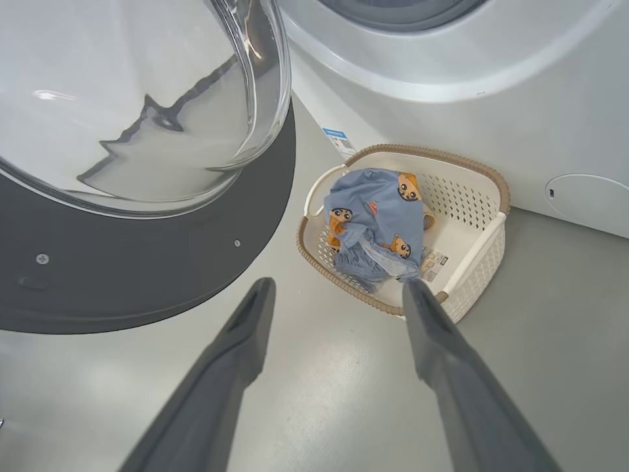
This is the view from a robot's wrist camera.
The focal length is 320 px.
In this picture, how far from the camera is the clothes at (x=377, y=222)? 0.468 m
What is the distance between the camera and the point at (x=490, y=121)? 0.345 m
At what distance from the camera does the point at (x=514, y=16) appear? 0.254 m
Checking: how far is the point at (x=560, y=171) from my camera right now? 0.341 m
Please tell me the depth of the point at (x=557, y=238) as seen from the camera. 0.429 m
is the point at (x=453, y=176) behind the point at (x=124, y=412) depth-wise no
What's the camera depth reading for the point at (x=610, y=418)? 0.310 m
